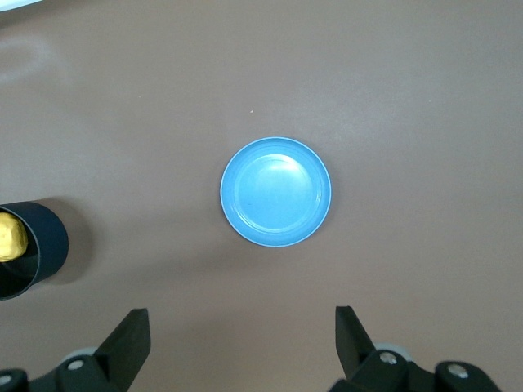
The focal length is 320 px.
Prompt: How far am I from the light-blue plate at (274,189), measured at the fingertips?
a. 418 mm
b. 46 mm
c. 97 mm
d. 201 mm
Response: a. 418 mm

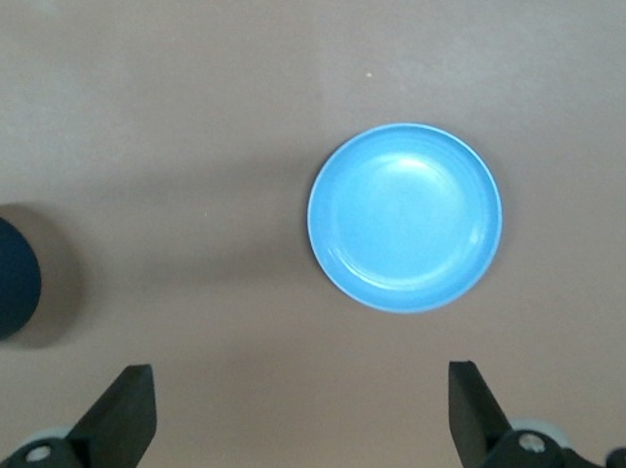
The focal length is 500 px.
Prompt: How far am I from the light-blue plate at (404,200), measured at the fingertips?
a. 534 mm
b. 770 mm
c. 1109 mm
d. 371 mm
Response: d. 371 mm

